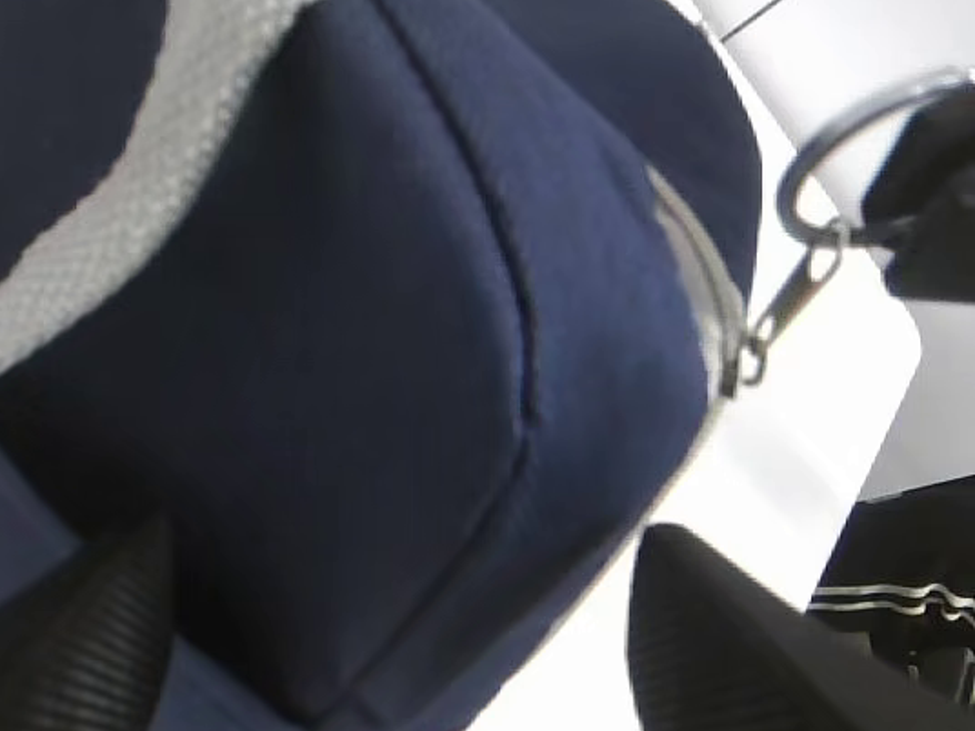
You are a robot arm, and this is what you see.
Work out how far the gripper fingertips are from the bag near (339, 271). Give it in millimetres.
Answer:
48
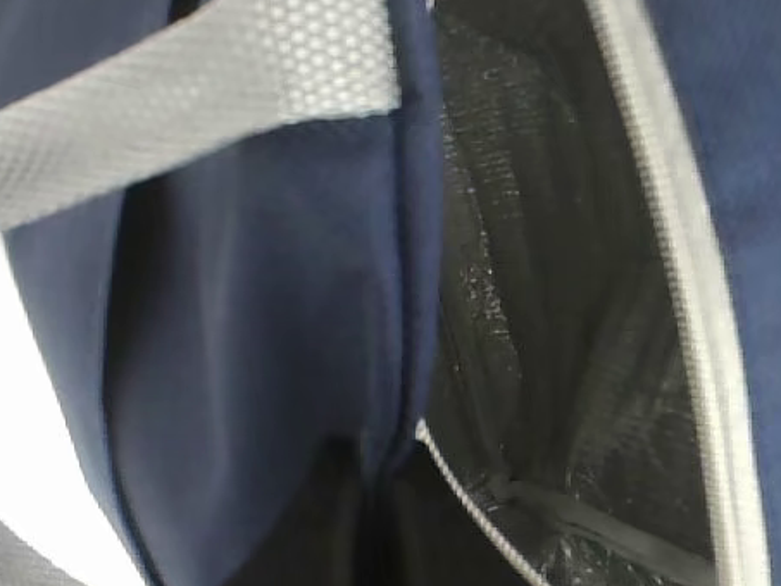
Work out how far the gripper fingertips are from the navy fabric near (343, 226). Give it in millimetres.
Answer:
43
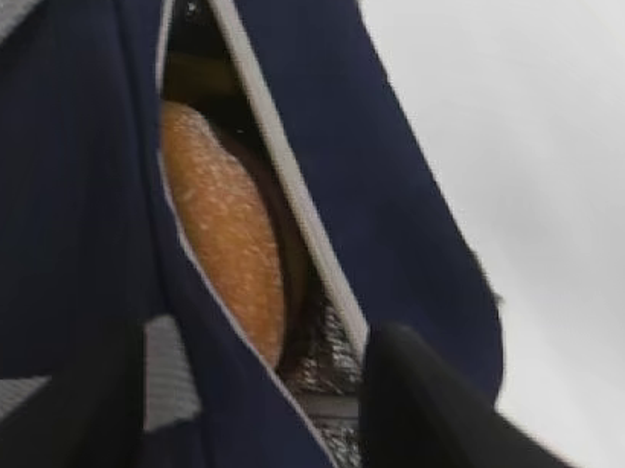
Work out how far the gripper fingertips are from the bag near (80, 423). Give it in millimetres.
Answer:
42
